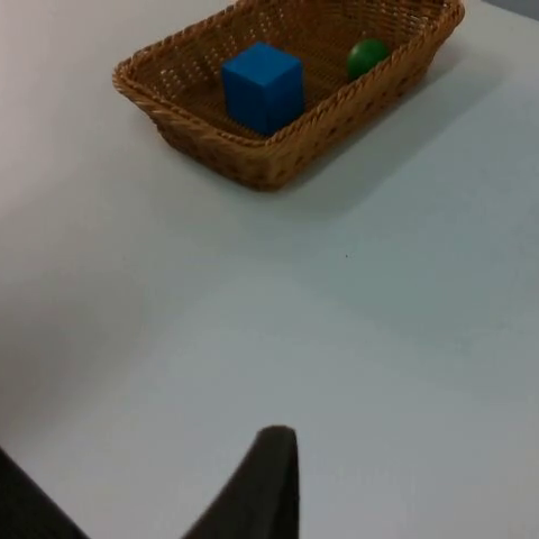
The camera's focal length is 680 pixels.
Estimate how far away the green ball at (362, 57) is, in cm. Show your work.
Physical span ≈ 4.0 cm
Opposite edges: (347, 69), (382, 42)
Apparent span = √((382 − 347)² + (69 − 42)²) = 44 px
Depth = focal length × physical span ÷ apparent span = 680 × 4.0 ÷ 44 = 61.8 cm
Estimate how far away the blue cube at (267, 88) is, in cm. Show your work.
Physical span ≈ 6.7 cm
Opposite edges: (224, 90), (302, 87)
Apparent span = √((302 − 224)² + (90 − 87)²) = 78 px
Depth = focal length × physical span ÷ apparent span = 680 × 6.7 ÷ 78 = 58.4 cm
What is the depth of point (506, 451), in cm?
41.8
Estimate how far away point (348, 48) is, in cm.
69.7
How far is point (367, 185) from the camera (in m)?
0.579
